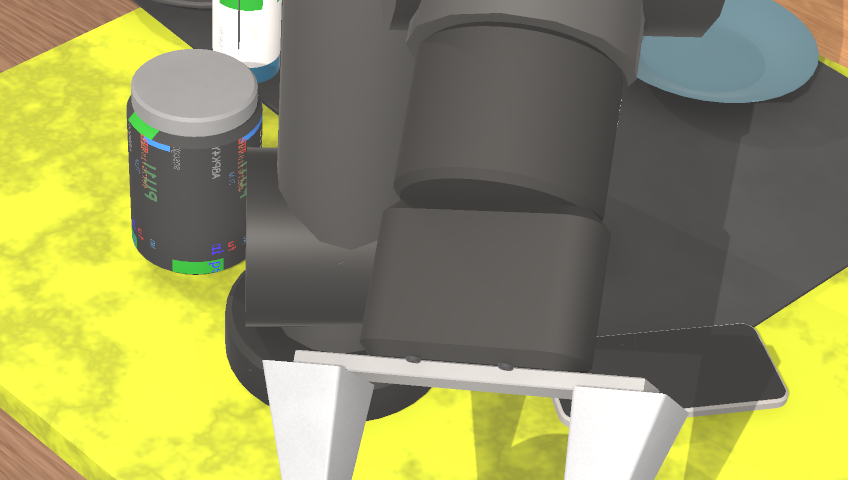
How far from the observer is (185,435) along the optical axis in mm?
1009

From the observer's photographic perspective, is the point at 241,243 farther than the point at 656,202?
No

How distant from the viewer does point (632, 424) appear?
526mm

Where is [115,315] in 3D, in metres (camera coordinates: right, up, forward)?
(-0.201, -0.049, 1.083)

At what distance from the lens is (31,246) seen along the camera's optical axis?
1128mm

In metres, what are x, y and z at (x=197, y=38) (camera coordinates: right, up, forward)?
(-0.181, 0.161, 1.329)

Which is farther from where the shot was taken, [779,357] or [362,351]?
[779,357]

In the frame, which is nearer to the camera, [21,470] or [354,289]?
[354,289]

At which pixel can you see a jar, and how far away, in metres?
[191,158], 1.048 metres

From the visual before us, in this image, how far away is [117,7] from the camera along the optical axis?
2582 millimetres

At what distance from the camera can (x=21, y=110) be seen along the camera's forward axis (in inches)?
48.93

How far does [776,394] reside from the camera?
1061 millimetres

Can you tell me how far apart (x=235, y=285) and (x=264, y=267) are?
0.108 metres

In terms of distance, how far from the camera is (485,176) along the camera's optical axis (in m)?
0.550

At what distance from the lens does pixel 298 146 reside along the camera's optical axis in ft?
3.025

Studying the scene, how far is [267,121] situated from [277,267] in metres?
0.314

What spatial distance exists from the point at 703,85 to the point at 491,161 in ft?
2.656

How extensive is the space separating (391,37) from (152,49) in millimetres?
503
